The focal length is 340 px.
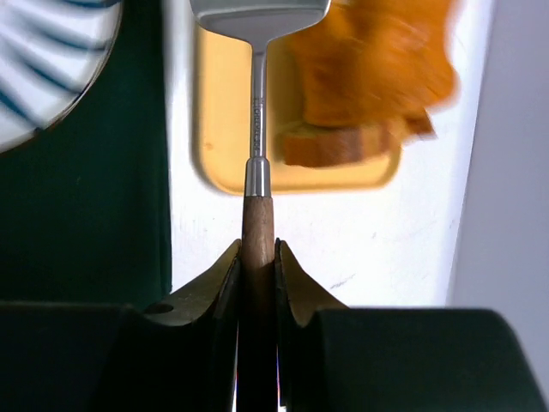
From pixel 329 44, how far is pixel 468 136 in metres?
0.32

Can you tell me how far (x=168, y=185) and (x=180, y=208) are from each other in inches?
1.19

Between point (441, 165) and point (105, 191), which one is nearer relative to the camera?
point (105, 191)

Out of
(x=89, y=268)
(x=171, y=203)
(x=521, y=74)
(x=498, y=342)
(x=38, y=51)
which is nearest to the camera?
(x=498, y=342)

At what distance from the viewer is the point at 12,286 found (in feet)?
0.63

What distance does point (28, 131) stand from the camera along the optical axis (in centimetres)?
18.1

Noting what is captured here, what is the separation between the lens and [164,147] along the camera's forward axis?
0.22 m

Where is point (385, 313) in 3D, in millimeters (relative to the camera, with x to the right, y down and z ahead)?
(11, 10, 34)

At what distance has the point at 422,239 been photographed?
0.42m

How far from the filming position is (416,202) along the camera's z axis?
0.41 metres

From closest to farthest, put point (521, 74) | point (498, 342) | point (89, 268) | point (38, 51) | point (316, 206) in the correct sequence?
point (498, 342)
point (38, 51)
point (89, 268)
point (316, 206)
point (521, 74)

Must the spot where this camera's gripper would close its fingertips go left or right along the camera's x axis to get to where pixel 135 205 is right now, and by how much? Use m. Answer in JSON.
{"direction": "left", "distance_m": 0.083}

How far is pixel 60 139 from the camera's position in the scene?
0.19 metres

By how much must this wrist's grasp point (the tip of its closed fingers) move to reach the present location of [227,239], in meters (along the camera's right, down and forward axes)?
(-0.033, 0.007, 0.129)

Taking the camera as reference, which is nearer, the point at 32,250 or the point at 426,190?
the point at 32,250

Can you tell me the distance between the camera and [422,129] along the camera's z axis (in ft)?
0.81

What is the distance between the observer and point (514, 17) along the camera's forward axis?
1.306 feet

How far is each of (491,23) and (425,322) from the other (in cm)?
52.3

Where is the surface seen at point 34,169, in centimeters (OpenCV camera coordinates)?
(-13.5, -2.3, 18.7)

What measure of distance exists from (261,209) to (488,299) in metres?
0.46

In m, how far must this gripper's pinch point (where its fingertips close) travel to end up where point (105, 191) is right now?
0.12

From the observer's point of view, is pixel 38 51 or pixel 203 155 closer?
pixel 38 51

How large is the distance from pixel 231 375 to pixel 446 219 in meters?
0.43

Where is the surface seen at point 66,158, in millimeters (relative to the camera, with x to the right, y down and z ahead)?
(-121, -31, 193)

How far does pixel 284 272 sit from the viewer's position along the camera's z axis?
0.10m

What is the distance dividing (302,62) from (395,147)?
8.7 cm

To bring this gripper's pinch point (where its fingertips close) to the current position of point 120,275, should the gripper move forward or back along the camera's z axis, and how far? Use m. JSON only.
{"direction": "forward", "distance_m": 0.067}
